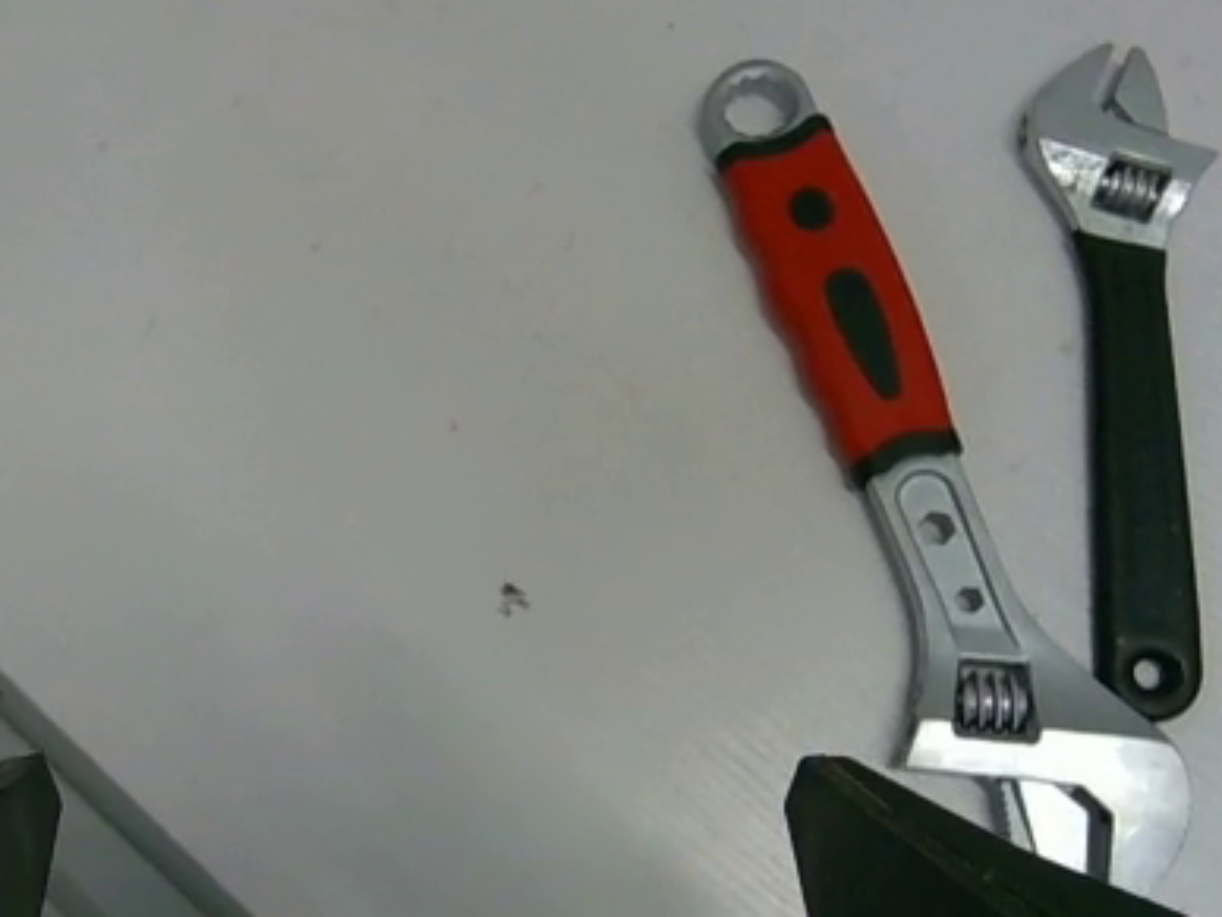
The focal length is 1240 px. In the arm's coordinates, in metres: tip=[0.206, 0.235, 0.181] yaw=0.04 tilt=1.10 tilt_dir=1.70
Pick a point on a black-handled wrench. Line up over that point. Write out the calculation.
Black-handled wrench: at (1100, 149)
Where the gripper would land: (559, 856)
Offset right in the picture ~ 0.158 m
Offset up in the picture ~ 0.187 m
Picture right, in the arm's axes = (cos(yaw), sin(yaw)) = (cos(0.04), sin(0.04)) = (0.999, 0.040)
Picture up, in the arm's axes = (-sin(yaw), cos(yaw)) = (-0.040, 0.999)
Move = offset right * picture right + offset up * picture up = 0.158 * (0.999, 0.040) + 0.187 * (-0.040, 0.999) = (0.150, 0.193) m
Target = tip + move = (0.206, 0.235) + (0.150, 0.193) = (0.356, 0.428) m
Length of the move = sqrt(0.150**2 + 0.193**2) = 0.244 m
Lined up already (within 0.02 m)? 0.244 >= 0.02, so no
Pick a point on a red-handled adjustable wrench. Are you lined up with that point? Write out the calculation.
Red-handled adjustable wrench: at (1003, 710)
Where the gripper would land: (559, 856)
Offset right in the picture ~ 0.113 m
Offset up in the picture ~ 0.032 m
Picture right, in the arm's axes = (cos(yaw), sin(yaw)) = (cos(0.04), sin(0.04)) = (0.999, 0.040)
Picture up, in the arm's axes = (-sin(yaw), cos(yaw)) = (-0.040, 0.999)
Move = offset right * picture right + offset up * picture up = 0.113 * (0.999, 0.040) + 0.032 * (-0.040, 0.999) = (0.112, 0.036) m
Target = tip + move = (0.206, 0.235) + (0.112, 0.036) = (0.318, 0.271) m
Length of the move = sqrt(0.112**2 + 0.036**2) = 0.118 m
Lined up (within 0.02 m)? 0.118 >= 0.02, so no
